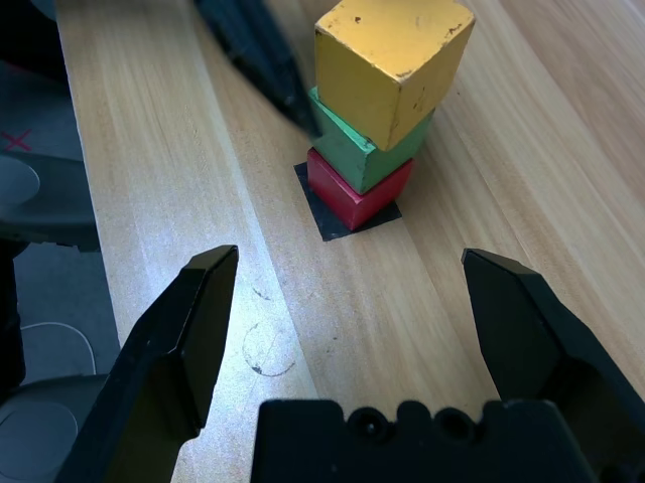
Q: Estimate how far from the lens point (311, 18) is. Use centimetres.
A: 28.6
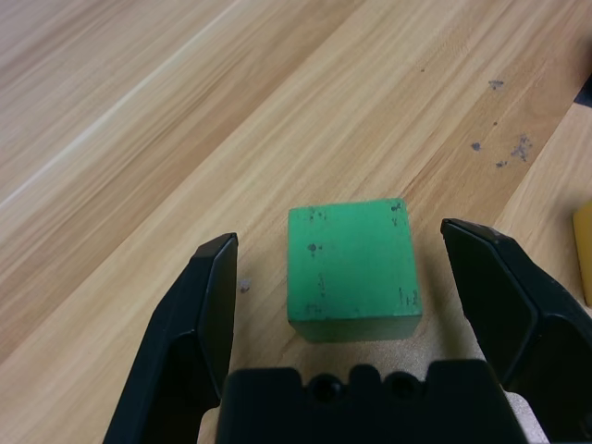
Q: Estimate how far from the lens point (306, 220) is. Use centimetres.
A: 12.3
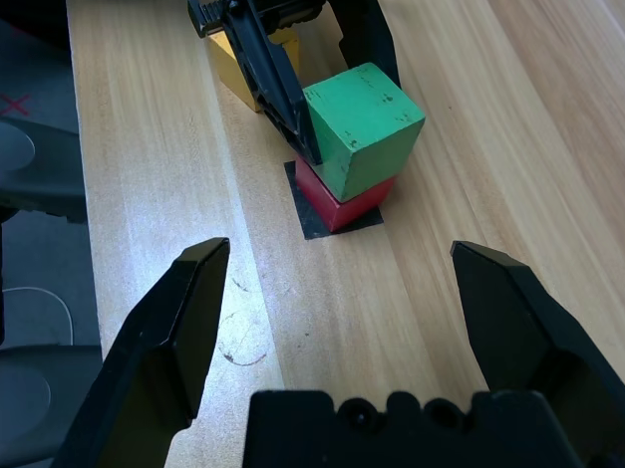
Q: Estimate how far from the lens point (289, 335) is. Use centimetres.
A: 21.0
